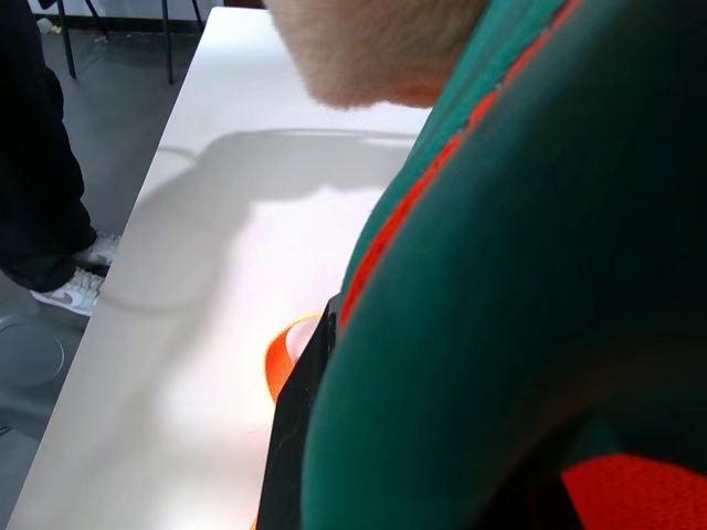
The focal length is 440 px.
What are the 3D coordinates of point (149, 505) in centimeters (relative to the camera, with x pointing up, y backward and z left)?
(-10.6, -19.0, 8.8)

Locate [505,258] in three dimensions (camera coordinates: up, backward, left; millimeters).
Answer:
(1, -48, -17)

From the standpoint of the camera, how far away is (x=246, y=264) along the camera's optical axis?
0.889ft

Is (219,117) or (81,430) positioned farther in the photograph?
(219,117)

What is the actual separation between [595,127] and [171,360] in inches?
9.00

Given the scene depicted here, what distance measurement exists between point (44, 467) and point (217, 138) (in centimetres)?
25.3

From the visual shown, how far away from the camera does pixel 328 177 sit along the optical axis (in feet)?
1.061

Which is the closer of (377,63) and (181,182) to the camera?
(377,63)

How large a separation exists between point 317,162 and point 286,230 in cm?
7.3

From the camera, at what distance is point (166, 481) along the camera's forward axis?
0.196 meters

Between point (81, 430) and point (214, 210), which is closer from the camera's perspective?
point (81, 430)

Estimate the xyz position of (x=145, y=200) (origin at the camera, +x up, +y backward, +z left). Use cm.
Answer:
(4.5, -30.4, 14.2)

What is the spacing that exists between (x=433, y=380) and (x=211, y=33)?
0.521 metres

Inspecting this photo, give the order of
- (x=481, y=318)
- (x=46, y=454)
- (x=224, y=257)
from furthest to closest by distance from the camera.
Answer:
1. (x=224, y=257)
2. (x=46, y=454)
3. (x=481, y=318)

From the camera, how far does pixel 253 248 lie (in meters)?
0.279

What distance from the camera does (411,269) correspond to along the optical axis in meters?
0.052

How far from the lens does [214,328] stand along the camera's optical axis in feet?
0.793

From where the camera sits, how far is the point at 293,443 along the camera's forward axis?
2.56 inches

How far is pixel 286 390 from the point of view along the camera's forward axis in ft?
0.246

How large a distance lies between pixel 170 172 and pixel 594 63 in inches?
12.79

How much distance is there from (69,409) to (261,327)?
0.099 metres

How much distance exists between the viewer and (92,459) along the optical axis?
0.646 ft

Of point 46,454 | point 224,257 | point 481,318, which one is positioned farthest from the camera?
point 224,257
